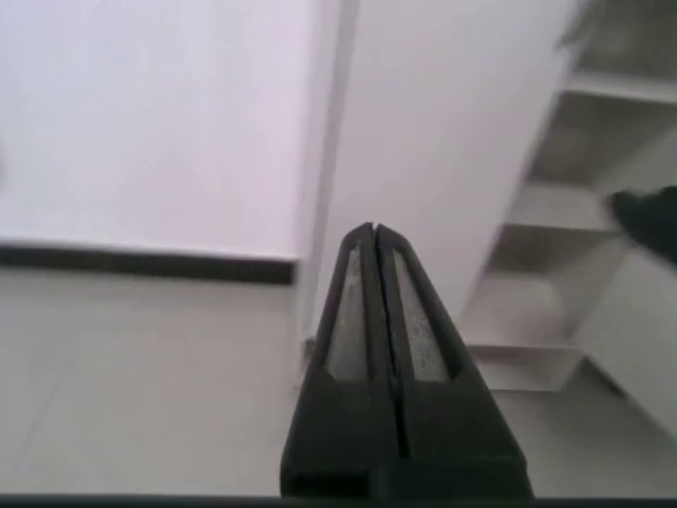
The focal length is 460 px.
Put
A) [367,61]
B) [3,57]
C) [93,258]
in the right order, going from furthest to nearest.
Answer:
1. [93,258]
2. [3,57]
3. [367,61]

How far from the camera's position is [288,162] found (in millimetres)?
638

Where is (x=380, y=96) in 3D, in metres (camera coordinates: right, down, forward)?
(0.034, -0.128, 0.375)

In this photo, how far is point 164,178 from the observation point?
63.7 cm

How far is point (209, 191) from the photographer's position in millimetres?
655

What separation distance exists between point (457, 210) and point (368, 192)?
95 mm

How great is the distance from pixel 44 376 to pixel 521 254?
711 millimetres

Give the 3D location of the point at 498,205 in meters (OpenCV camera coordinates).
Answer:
(0.159, -0.049, 0.460)

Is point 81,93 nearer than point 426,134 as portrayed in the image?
No

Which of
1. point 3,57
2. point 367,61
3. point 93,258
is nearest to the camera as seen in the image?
point 367,61

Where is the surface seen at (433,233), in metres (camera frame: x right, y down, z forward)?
(0.098, -0.021, 0.476)

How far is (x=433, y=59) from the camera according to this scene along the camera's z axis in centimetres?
36.1

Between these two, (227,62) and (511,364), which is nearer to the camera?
(227,62)

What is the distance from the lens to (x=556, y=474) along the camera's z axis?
0.61 meters

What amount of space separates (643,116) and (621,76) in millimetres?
80

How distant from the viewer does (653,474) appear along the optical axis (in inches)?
24.69

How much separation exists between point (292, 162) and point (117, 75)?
9.31 inches

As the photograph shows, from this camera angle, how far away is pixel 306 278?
0.51m

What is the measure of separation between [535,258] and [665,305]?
0.768 ft

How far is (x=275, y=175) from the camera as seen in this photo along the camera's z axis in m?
0.65

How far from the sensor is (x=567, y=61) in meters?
0.37

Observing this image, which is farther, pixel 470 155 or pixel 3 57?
pixel 3 57

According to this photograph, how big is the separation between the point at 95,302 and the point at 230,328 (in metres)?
0.21
